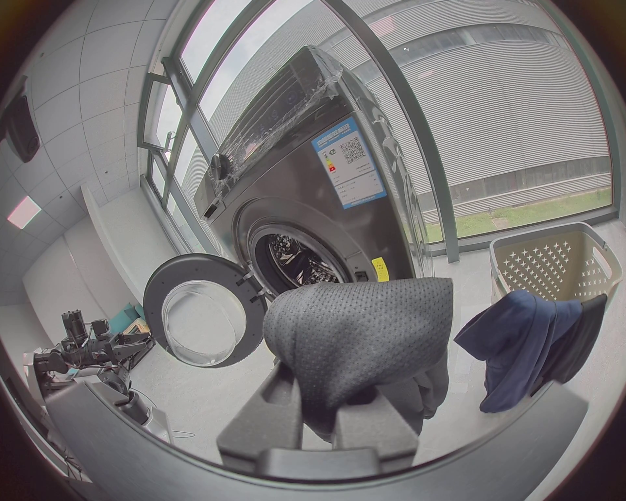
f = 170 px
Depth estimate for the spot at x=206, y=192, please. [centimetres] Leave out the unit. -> 43.0
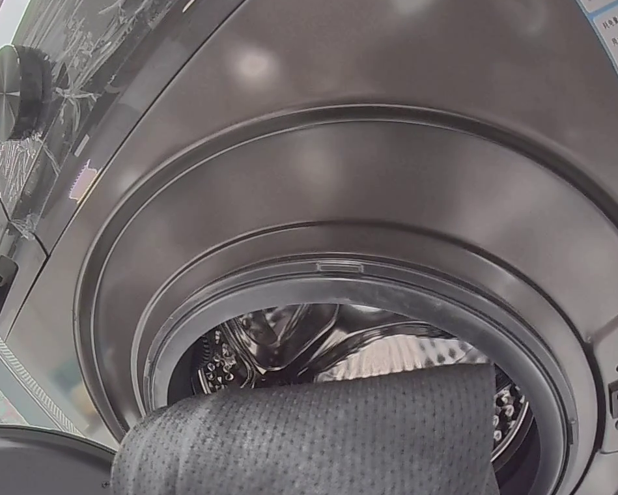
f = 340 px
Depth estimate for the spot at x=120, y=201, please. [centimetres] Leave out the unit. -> 17.3
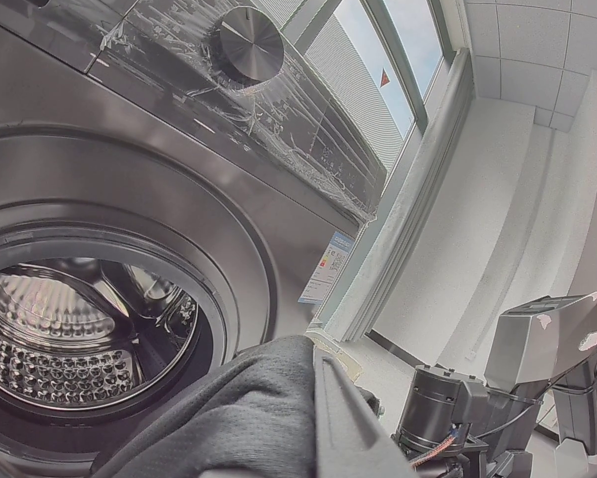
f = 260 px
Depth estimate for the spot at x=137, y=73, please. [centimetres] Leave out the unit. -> 12.7
